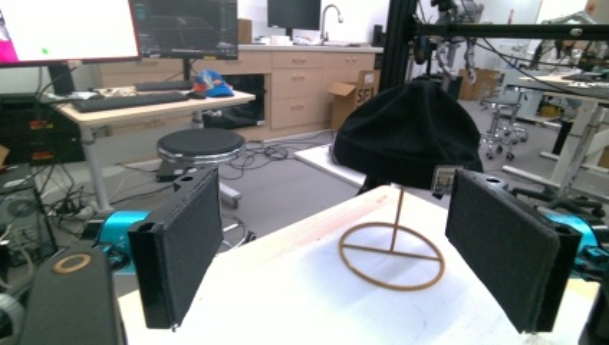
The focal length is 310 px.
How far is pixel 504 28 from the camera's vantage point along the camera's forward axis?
95.3cm

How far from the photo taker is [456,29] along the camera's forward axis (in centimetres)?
108.8

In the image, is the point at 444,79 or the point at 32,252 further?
the point at 444,79

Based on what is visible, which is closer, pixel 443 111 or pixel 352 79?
pixel 443 111

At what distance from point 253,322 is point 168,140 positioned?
94.6 centimetres

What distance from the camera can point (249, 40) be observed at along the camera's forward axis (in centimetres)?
256.7

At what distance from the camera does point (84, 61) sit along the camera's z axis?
4.323ft

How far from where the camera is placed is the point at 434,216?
62.8 centimetres

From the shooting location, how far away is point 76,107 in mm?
1194

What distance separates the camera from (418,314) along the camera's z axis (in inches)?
14.92

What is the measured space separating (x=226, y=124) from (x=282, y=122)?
1.805ft

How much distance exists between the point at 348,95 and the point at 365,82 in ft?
0.714

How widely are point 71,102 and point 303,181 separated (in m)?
1.359

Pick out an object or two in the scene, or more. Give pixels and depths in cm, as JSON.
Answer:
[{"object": "hat", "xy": [410, 135], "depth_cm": 35.4}]

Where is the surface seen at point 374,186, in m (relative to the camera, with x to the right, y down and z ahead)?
(0.325, 0.065, 1.462)

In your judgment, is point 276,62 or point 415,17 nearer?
point 415,17

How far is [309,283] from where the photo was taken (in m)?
0.418

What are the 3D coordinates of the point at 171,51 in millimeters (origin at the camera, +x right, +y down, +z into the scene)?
(-695, -632, 1619)
